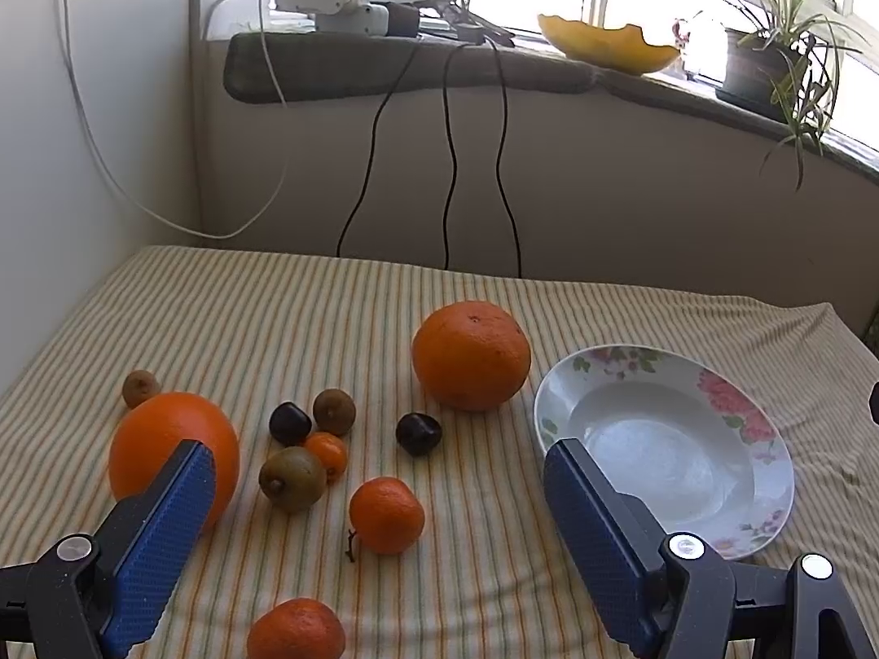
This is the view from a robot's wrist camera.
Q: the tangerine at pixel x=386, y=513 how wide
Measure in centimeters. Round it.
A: roughly 3 cm
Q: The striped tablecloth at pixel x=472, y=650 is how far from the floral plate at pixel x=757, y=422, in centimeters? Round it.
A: roughly 24 cm
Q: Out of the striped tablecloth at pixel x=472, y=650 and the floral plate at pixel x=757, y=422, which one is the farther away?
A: the floral plate
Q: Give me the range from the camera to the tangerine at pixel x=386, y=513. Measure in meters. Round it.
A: roughly 0.21 m
